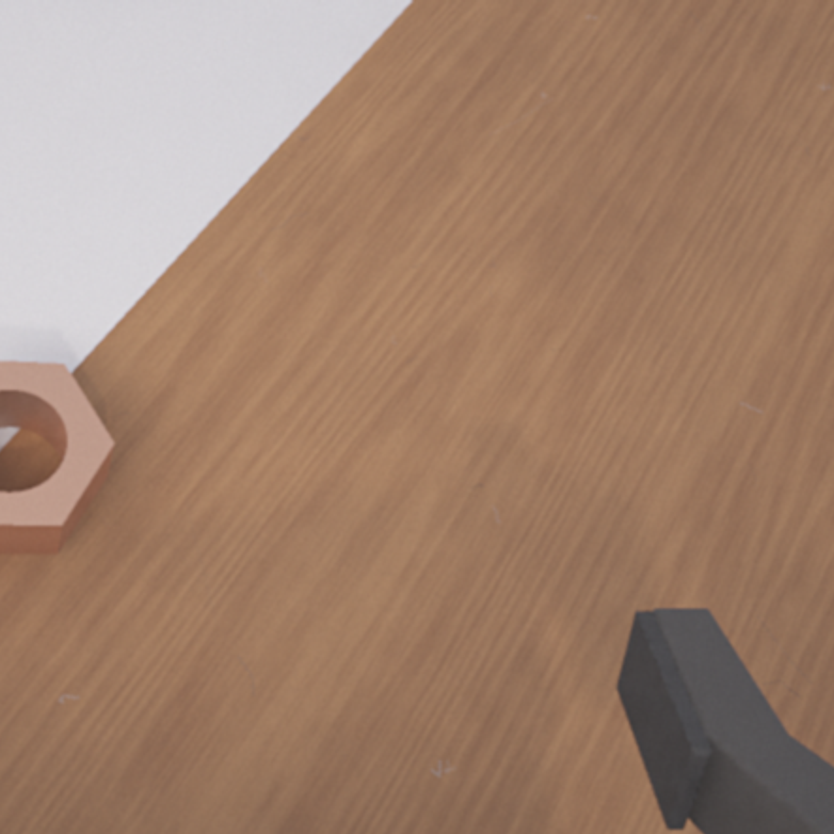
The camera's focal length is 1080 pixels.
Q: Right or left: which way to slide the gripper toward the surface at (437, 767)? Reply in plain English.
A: With the gripper as reference, the surface at (437, 767) sits to the right.
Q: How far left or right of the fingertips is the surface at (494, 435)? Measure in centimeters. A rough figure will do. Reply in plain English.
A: The lateral move that lines the hand up with the surface at (494, 435) is 5 centimeters to the right.
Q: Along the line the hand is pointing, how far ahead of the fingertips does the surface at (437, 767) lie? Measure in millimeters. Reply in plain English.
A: Looking down the gripper's axis, the fingertips are behind the surface at (437, 767) by 14 millimeters.
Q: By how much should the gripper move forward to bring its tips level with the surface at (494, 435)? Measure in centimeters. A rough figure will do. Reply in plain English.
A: Measured along the approach axis, the fingertips are short of the surface at (494, 435) by 6 centimeters.
